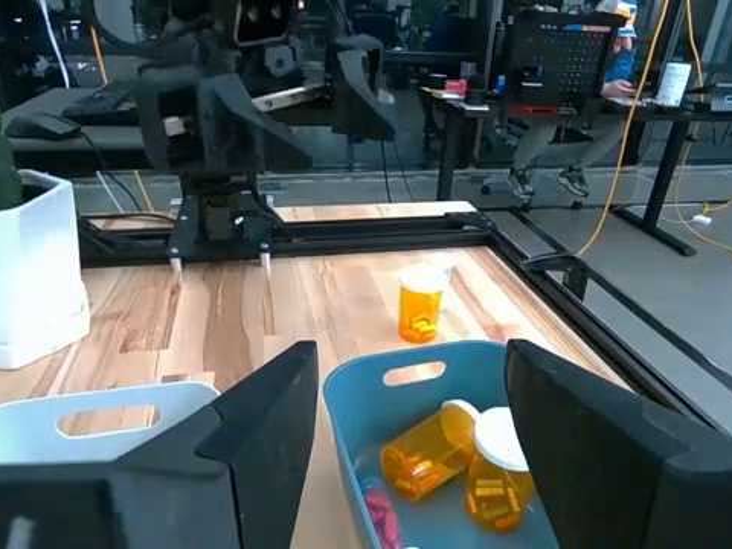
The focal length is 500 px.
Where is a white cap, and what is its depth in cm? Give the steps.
Pixel: (494, 435)
Edges: (487, 410), (506, 468)
Apparent size = √((506 - 487)² + (468 - 410)²) = 61 px
True size ≈ 3.6 cm
Distance from the camera = focal length · true size / apparent size = 500 · 3.6 / 61 = 29.5 cm
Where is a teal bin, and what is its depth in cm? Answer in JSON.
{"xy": [372, 409], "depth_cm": 34.6}
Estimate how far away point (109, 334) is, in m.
0.474
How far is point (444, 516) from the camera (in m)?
0.317
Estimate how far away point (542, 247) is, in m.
2.905
